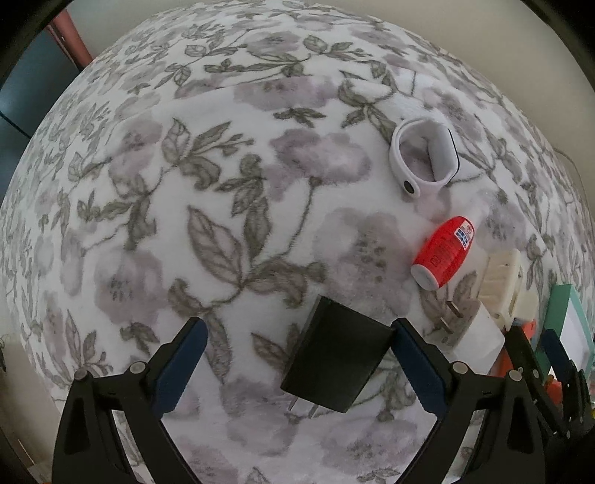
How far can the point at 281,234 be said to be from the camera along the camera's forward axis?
0.440 feet

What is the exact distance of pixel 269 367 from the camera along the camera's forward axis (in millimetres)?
122

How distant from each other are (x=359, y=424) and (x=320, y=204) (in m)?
0.145

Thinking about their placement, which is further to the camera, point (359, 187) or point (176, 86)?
point (176, 86)

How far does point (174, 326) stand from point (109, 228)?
3.86 inches

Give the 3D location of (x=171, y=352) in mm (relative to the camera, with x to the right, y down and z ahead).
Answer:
(-51, 39, 77)

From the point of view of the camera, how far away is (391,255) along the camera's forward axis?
133 mm

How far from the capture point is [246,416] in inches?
4.55

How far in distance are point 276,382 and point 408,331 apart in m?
0.080

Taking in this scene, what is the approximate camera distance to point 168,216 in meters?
0.136

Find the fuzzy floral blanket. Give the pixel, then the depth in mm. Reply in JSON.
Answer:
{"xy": [223, 186], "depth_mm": 139}

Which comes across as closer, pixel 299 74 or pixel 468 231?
pixel 468 231

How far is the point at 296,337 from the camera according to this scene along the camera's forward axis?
12.5 cm

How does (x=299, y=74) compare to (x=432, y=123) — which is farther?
(x=299, y=74)

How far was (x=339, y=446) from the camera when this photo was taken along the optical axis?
0.367 ft

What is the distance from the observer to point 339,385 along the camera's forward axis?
0.100 meters

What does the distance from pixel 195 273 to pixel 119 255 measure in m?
0.069

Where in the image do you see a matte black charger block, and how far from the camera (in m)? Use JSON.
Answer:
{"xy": [337, 357], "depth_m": 0.101}

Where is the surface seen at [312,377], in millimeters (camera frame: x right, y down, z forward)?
(8, 60, 102)
